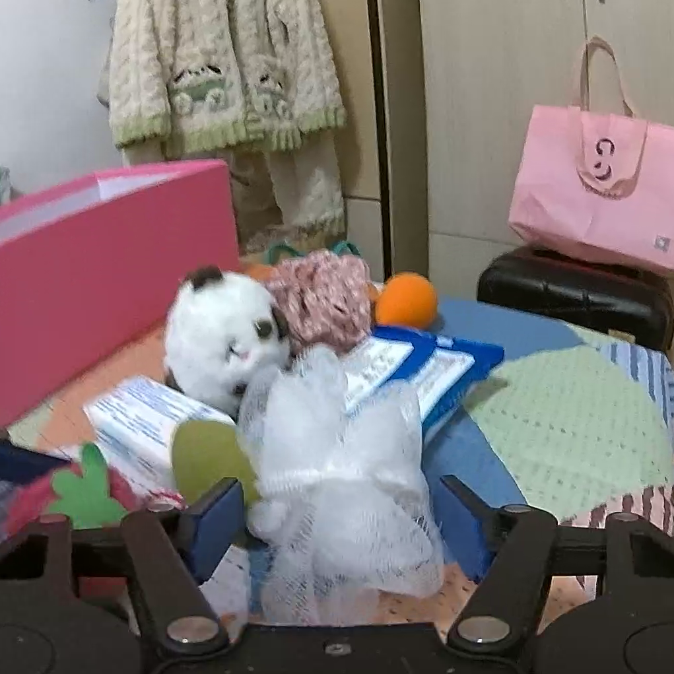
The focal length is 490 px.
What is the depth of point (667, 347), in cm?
73.4
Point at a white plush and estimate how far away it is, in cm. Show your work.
Pixel: (225, 329)
Endpoints: (197, 399), (257, 281)
Span in the image = sqrt((257 - 197)^2 + (399 - 281)^2) = 132 px
Real span ≈ 6.8 cm
Depth = focal length * real span / span in the image = 490 * 6.8 / 132 = 25.2 cm
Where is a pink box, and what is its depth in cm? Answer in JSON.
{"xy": [23, 293], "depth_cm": 25.8}
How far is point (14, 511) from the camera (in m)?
0.16
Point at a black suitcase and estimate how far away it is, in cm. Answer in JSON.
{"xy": [610, 299], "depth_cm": 69.9}
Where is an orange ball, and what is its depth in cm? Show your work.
Pixel: (408, 296)
Endpoints: (379, 297), (437, 303)
Span in the image = sqrt((437 - 379)^2 + (303 - 297)^2) = 58 px
Real span ≈ 3.8 cm
Depth = focal length * real span / span in the image = 490 * 3.8 / 58 = 32.1 cm
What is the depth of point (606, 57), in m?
0.66
